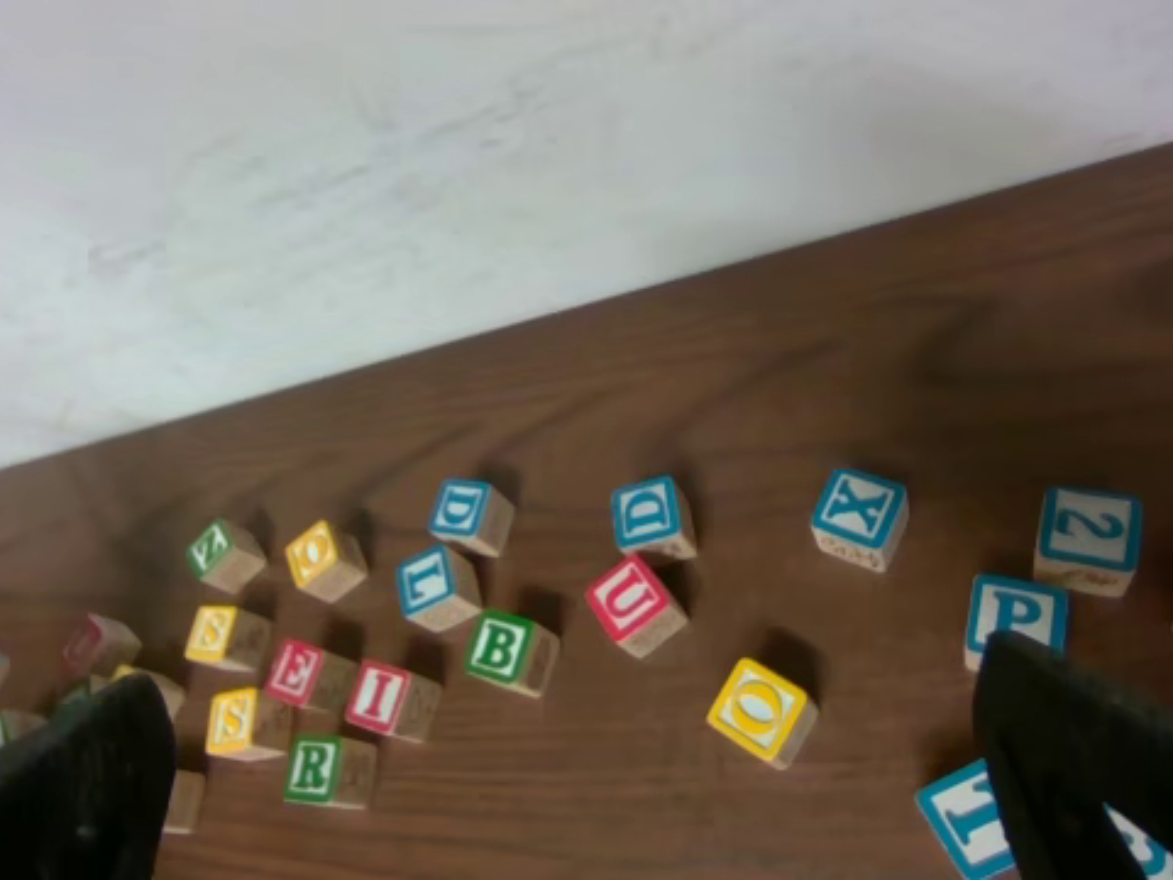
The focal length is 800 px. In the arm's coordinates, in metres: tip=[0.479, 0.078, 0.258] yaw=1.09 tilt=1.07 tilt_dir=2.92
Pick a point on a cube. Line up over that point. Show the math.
Cube: pixel (863, 504)
Where the gripper would land: below the picture
Offset right in the picture ≈ 0.038 m
Offset up in the picture ≈ 0.133 m
Picture right, in the arm's axes = (cos(yaw), sin(yaw)) = (cos(1.09), sin(1.09)) = (0.462, 0.887)
Picture up, in the arm's axes = (-sin(yaw), cos(yaw)) = (-0.887, 0.462)
Move = offset right × picture right + offset up × picture up = 0.038 × (0.462, 0.887) + 0.133 × (-0.887, 0.462) = (-0.100, 0.095) m
New position = tip + move = (0.479, 0.078) + (-0.100, 0.095) = (0.379, 0.173) m
Distance to move = √((-0.100)² + 0.095²) = 0.138 m
Lined up already (within 0.02 m)? 0.138 ≥ 0.02, so no
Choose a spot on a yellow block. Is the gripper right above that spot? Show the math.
Yellow block: pixel (218, 614)
Where the gripper would land: below the picture
Offset right in the picture ≈ -0.310 m
Offset up in the picture ≈ 0.137 m
Picture right, in the arm's axes = (cos(yaw), sin(yaw)) = (cos(1.09), sin(1.09)) = (0.462, 0.887)
Picture up, in the arm's axes = (-sin(yaw), cos(yaw)) = (-0.887, 0.462)
Move = offset right × picture right + offset up × picture up = -0.310 × (0.462, 0.887) + 0.137 × (-0.887, 0.462) = (-0.265, -0.212) m
New position = tip + move = (0.479, 0.078) + (-0.265, -0.212) = (0.214, -0.134) m
Distance to move = √((-0.265)² + (-0.212)²) = 0.339 m
Lined up (within 0.02 m)? 0.339 ≥ 0.02, so no
